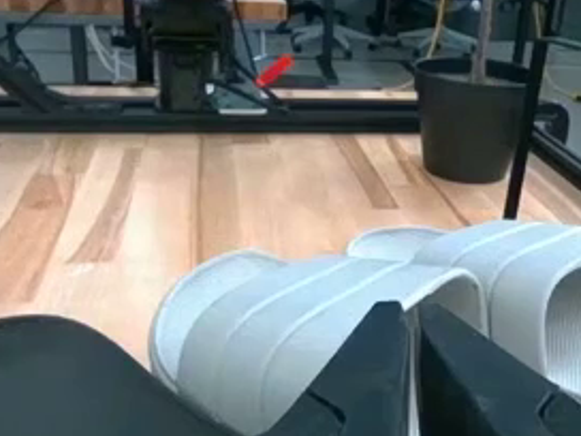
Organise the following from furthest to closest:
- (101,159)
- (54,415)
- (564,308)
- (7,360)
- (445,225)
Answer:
(101,159), (445,225), (564,308), (7,360), (54,415)

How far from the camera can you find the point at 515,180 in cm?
36.2

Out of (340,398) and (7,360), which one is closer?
(340,398)

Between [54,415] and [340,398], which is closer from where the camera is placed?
[340,398]

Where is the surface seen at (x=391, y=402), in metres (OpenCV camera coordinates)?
(0.011, 0.019, 0.072)

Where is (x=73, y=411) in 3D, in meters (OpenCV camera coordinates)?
(-0.067, 0.061, 0.226)

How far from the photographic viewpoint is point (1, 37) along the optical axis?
1.697 metres

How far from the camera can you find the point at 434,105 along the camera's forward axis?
619 millimetres

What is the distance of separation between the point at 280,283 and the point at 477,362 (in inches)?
7.38

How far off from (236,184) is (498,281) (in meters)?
0.377

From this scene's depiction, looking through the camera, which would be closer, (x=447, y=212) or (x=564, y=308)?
(x=564, y=308)

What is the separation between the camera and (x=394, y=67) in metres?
4.708

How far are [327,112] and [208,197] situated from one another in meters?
0.233

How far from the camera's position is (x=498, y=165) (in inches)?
24.81

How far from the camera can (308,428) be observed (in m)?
0.068

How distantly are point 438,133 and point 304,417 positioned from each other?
0.582 meters

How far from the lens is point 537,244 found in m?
0.286

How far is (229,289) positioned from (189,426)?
0.079m

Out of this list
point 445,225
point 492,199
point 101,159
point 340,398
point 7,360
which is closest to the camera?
point 340,398

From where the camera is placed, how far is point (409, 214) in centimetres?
57.0

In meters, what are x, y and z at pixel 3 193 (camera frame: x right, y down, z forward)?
(-0.230, -0.020, 0.588)

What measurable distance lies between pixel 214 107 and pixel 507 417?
70.7 centimetres

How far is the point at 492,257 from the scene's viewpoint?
0.283 m
